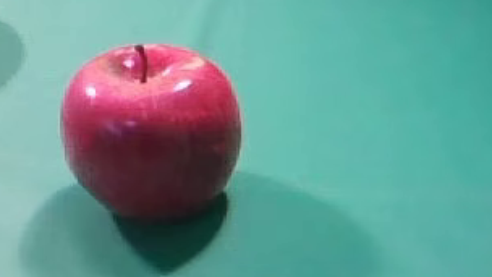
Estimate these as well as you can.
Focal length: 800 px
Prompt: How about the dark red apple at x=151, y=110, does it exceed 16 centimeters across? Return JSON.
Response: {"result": false}

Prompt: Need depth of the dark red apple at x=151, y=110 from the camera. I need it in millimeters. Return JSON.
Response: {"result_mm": 328}

